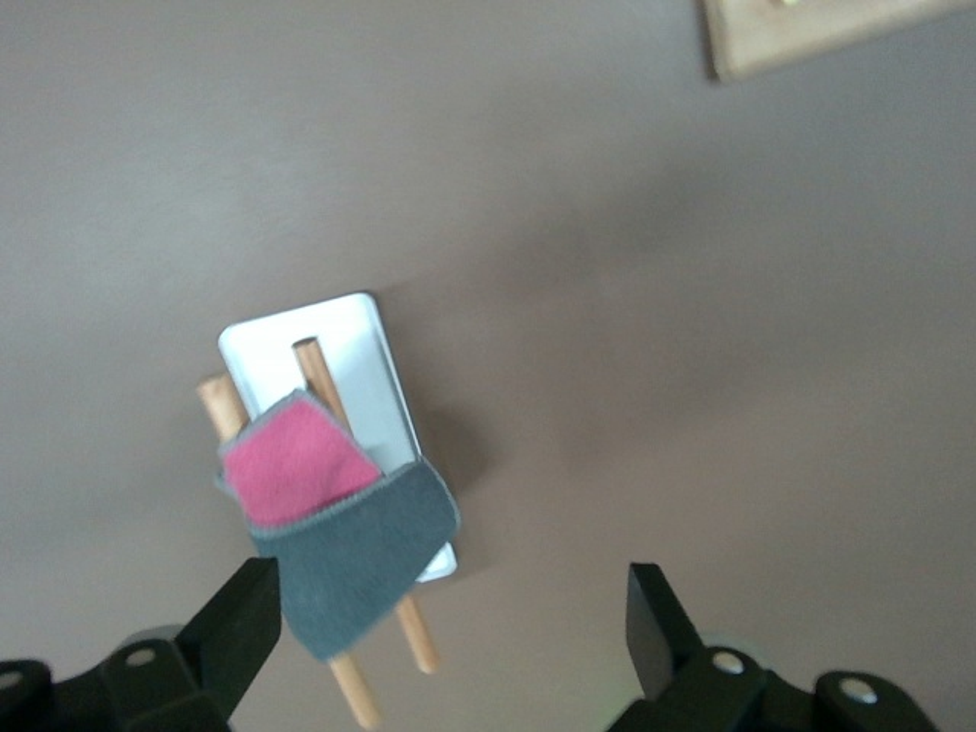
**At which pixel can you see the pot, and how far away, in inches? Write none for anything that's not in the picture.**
none

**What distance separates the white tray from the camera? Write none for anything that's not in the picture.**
15.8 inches.

